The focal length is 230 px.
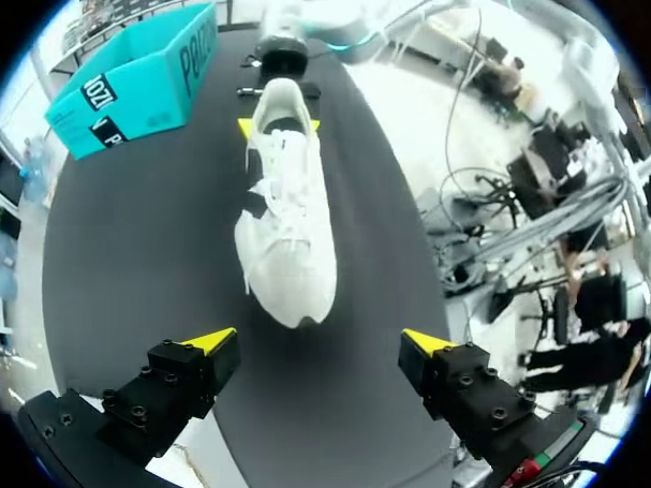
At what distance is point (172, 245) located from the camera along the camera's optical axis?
244mm

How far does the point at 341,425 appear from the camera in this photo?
22.5 centimetres

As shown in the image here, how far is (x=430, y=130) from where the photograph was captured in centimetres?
172.9

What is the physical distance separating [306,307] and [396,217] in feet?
0.686

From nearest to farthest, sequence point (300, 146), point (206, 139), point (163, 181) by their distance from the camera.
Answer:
point (300, 146)
point (163, 181)
point (206, 139)

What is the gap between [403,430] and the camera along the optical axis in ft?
0.778

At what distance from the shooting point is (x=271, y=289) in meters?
0.206

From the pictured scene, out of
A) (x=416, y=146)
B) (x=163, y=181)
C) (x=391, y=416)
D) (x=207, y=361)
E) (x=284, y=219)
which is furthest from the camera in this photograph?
(x=416, y=146)

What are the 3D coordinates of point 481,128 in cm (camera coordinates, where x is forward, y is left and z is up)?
(217.2, -205.0, 153.0)

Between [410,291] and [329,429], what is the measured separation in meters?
0.224

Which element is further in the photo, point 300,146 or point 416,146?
point 416,146

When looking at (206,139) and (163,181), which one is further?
(206,139)

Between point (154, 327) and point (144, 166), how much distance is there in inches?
9.73

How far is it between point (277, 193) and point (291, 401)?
0.778ft

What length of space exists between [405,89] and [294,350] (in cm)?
258.3

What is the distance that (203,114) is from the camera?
1.030 feet

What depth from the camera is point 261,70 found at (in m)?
0.257

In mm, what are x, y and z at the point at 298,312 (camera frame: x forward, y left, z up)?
(207, 25, -65)

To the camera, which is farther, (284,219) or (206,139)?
(206,139)

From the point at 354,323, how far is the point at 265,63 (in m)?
0.382

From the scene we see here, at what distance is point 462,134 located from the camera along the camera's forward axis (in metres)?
1.914

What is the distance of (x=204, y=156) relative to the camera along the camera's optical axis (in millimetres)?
291

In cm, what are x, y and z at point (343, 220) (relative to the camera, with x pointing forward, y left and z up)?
(31.3, -2.5, 3.3)
